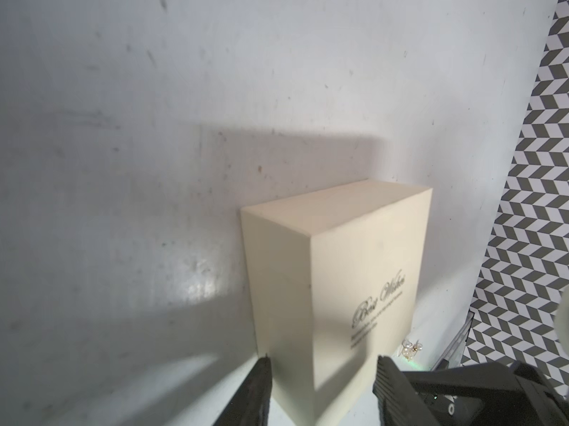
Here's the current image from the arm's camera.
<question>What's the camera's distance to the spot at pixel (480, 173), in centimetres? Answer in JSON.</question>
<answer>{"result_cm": 31.1}</answer>
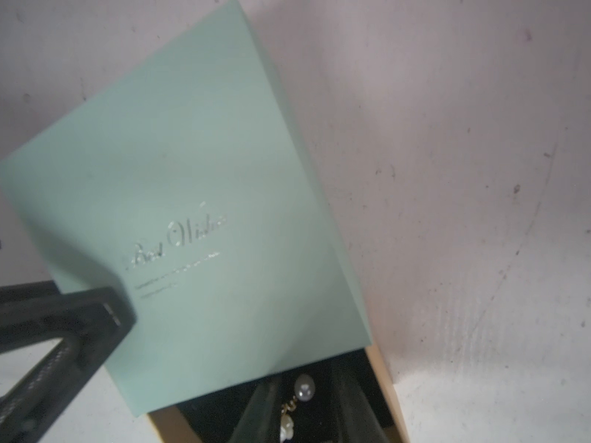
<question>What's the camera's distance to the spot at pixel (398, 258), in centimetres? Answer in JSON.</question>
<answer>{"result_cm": 10.2}</answer>
